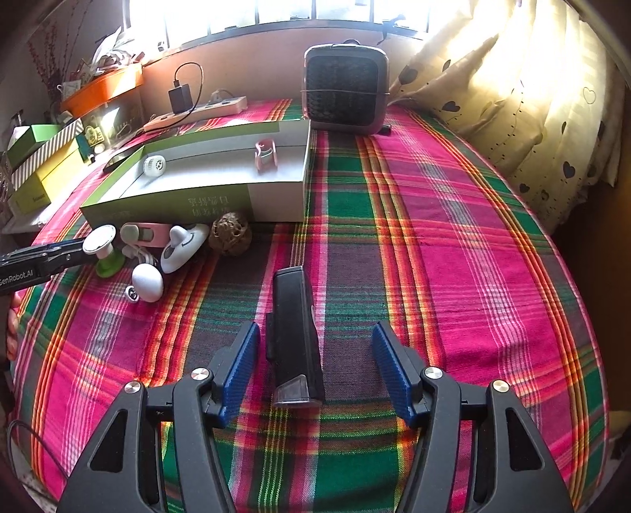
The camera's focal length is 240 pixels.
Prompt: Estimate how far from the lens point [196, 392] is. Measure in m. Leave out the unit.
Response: 0.064

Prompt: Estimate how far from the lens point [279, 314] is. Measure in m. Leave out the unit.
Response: 0.111

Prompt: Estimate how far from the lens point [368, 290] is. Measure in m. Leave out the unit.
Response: 0.143

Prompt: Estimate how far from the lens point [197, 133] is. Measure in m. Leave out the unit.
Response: 0.251

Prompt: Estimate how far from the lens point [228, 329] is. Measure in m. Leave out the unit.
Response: 0.128

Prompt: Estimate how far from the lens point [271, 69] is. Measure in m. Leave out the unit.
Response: 0.454

